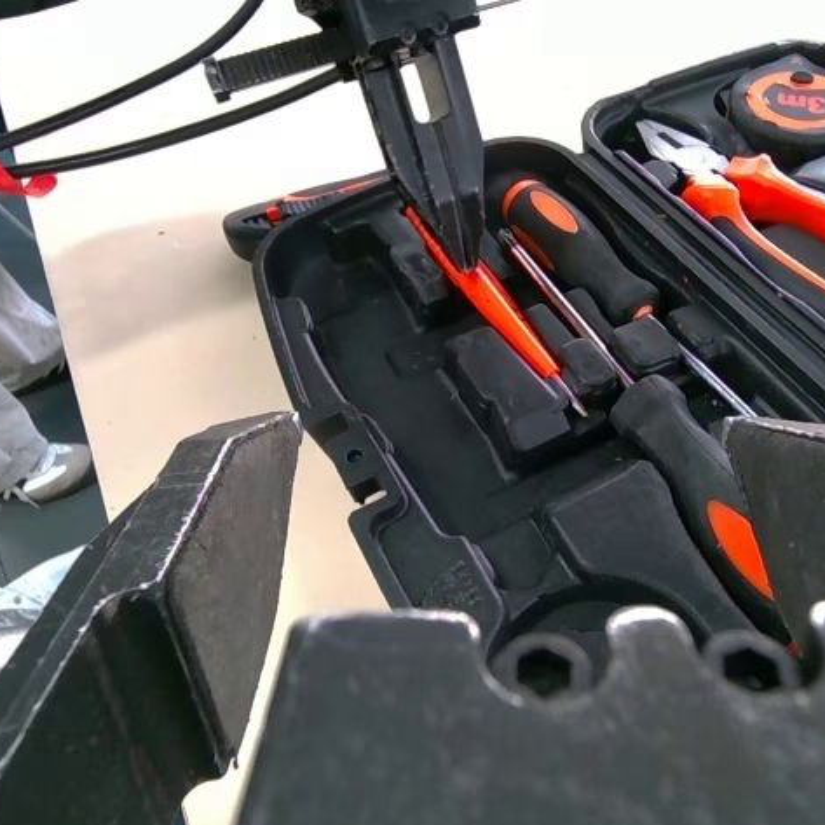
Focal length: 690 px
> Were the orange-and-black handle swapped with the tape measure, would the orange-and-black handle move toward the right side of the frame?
Yes
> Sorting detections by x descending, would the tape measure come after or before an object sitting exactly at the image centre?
Before
